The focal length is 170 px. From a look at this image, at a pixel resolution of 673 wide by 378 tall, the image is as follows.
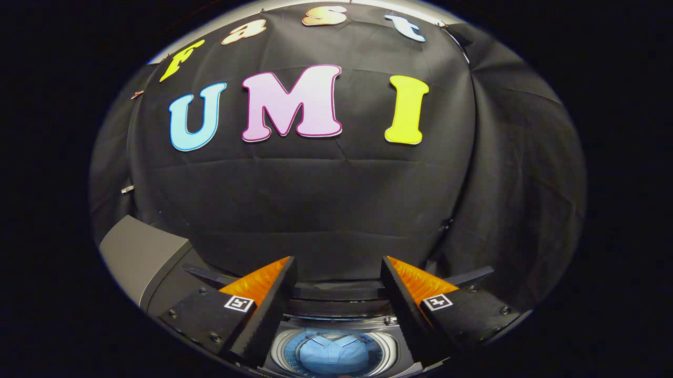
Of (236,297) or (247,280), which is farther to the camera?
(247,280)

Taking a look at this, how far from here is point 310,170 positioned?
61.2 centimetres

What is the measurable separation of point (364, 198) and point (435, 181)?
13.42 inches

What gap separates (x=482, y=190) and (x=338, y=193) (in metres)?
0.663

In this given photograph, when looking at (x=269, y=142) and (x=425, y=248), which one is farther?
(x=425, y=248)

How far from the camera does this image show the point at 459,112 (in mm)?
557

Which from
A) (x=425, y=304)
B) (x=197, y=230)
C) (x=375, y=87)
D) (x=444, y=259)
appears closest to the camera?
(x=425, y=304)

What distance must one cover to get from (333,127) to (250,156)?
0.327 meters

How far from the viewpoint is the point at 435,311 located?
0.056 m

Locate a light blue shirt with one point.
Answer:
(332, 352)

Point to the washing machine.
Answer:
[386, 344]

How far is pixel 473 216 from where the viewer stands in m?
0.645

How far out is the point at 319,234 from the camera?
72.5cm

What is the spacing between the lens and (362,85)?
496 millimetres

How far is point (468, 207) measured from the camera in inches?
26.62

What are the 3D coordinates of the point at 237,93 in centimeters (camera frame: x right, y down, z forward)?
(-38.4, -44.1, 44.1)

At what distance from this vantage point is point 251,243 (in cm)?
70.4

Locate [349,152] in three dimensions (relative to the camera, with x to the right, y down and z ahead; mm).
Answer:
(34, -179, 601)

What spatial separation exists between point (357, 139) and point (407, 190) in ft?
1.053
